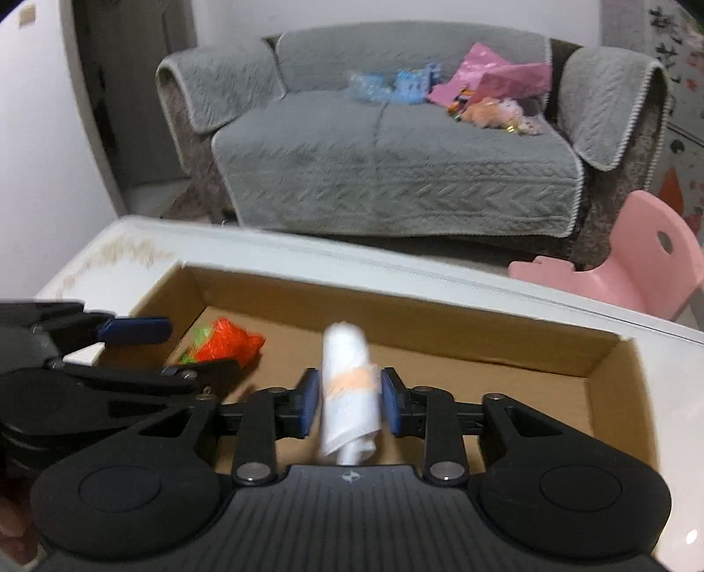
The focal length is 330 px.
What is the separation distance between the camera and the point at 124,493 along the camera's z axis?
4.1 centimetres

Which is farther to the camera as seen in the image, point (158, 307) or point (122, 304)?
point (122, 304)

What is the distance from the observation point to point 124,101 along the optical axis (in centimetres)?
145.2

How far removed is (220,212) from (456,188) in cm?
89.8

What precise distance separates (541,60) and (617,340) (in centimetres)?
125.7

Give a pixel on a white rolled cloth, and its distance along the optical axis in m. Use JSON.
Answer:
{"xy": [350, 396], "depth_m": 0.119}

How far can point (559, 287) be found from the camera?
0.523 m

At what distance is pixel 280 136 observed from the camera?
881mm

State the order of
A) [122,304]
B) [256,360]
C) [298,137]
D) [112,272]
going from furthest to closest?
[298,137] → [112,272] → [122,304] → [256,360]

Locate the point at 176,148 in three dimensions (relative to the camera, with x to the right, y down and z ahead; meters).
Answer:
(-0.693, -0.599, 1.050)

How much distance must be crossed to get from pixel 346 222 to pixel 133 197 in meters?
1.813

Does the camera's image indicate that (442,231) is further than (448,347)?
Yes

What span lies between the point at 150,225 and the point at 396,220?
0.701 meters

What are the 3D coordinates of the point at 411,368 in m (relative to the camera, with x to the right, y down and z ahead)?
(0.034, 0.038, 0.181)

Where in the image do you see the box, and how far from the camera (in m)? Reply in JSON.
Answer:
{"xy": [440, 321], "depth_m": 0.170}

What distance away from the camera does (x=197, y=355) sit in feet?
0.565

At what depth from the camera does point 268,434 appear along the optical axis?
0.071 meters

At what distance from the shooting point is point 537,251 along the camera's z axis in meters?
0.809

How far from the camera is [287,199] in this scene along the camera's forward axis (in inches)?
39.23
